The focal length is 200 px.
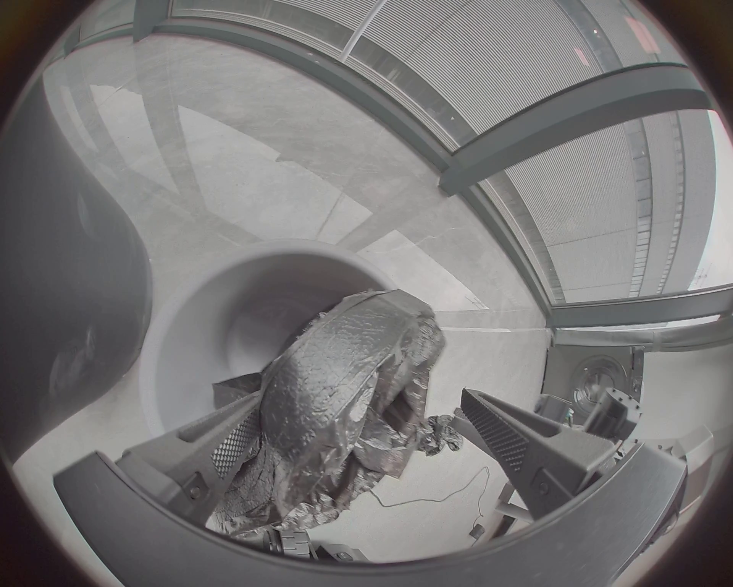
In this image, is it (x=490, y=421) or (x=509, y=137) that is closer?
(x=490, y=421)

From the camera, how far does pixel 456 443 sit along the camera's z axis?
13.44 inches

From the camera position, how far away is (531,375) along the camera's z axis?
3.389ft

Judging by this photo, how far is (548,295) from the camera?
1.13 m

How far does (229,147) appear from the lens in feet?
0.98

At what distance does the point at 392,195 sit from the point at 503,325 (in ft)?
2.46

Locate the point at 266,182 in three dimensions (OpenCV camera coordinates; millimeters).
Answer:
(-201, -226, 339)

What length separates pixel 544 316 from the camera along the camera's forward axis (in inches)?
48.77

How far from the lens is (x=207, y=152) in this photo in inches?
10.81

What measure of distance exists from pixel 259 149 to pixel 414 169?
45.7 centimetres

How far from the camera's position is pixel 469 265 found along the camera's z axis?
662 millimetres

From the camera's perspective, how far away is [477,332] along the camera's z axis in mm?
663

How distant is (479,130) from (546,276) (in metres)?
1.02

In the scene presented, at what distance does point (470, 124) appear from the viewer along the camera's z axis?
1.581ft

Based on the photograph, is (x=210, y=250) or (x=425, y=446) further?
(x=425, y=446)

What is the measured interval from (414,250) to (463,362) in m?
0.41

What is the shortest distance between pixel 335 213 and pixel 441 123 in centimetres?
53.4

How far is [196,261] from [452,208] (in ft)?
2.46

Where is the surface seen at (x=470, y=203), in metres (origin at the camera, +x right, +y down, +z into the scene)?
(0.420, -0.372, 0.705)

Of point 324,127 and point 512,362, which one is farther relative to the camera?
point 512,362

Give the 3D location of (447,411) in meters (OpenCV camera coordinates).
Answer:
(0.261, 0.375, 0.556)

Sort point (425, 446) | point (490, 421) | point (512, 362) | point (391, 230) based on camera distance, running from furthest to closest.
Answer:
1. point (512, 362)
2. point (391, 230)
3. point (425, 446)
4. point (490, 421)

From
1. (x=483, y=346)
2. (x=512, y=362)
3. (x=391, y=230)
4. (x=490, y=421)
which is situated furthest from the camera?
(x=512, y=362)
